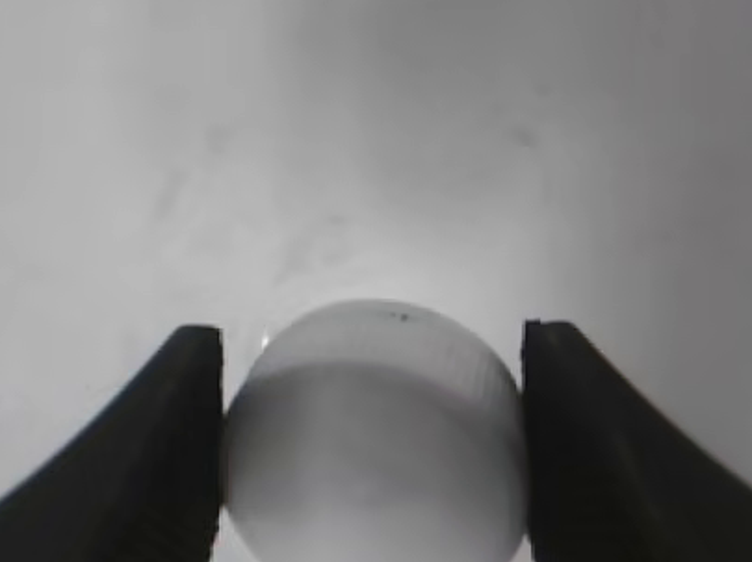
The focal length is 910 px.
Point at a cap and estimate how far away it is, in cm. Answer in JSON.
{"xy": [374, 457], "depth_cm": 10.8}
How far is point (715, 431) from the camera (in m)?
0.173
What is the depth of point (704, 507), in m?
0.077
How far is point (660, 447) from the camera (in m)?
0.086
